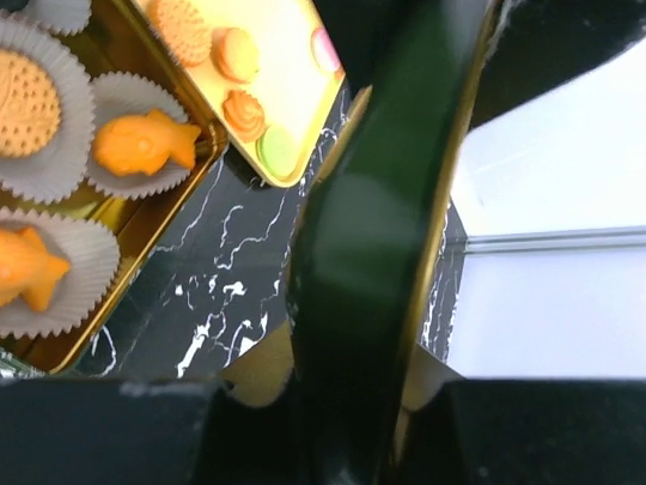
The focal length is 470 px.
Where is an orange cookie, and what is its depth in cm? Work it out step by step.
Position in the image: (7, 98)
Edges: (8, 52), (8, 156)
Span in the image = 156 - 52 = 104 px
True span ≈ 4.7 cm
Distance = focal length * true span / span in the image = 470 * 4.7 / 104 = 21.2 cm
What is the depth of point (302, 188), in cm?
44.3
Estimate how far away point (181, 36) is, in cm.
31.2
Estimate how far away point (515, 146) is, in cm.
73.0
